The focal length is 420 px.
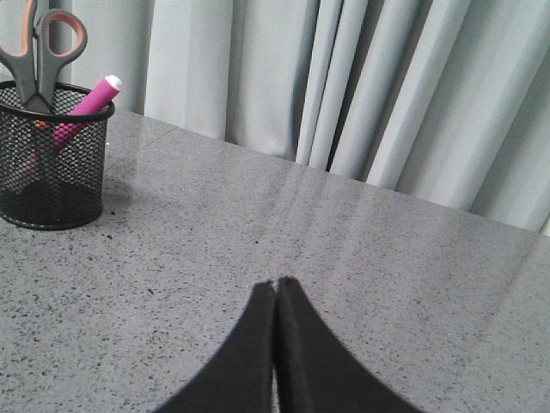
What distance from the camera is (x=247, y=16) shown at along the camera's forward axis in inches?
23.71

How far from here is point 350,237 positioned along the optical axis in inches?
17.95

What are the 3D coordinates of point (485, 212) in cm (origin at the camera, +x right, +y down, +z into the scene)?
(31.8, 2.3, 64.9)

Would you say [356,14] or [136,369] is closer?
[136,369]

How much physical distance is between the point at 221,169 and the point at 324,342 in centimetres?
46.8

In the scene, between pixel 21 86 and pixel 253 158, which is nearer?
pixel 21 86

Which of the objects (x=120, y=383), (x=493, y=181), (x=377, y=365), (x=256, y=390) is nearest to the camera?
(x=256, y=390)

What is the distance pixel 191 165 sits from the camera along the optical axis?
1.721 feet

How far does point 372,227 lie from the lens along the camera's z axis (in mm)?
492

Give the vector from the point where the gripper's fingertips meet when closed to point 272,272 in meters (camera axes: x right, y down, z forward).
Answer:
(-0.005, 0.032, 0.245)

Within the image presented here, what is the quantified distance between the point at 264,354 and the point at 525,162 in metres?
0.639

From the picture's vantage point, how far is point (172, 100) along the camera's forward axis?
0.635 meters

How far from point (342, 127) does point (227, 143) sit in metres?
0.176

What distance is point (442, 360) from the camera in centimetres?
31.5

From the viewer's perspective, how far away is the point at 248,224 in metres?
0.428

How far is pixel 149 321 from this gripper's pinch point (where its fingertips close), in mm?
188

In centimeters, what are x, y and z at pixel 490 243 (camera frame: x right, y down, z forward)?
(26.7, 5.7, 53.5)

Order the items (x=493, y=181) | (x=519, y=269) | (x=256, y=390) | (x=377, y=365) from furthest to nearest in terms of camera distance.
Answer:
(x=493, y=181) → (x=519, y=269) → (x=377, y=365) → (x=256, y=390)

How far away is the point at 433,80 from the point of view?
57.4cm

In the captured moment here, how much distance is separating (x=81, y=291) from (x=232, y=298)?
0.342ft

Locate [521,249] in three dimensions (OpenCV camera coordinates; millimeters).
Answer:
(310, 65, 541)

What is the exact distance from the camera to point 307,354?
0.250ft

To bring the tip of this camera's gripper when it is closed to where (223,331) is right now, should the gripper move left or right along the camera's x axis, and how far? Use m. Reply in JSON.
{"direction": "left", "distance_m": 0.038}

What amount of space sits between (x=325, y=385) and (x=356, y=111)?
0.581 metres

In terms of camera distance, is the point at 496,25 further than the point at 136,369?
Yes

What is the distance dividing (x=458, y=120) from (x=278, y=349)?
1.928ft

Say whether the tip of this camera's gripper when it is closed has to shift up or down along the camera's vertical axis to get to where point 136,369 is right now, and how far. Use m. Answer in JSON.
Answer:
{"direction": "down", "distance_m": 0.067}
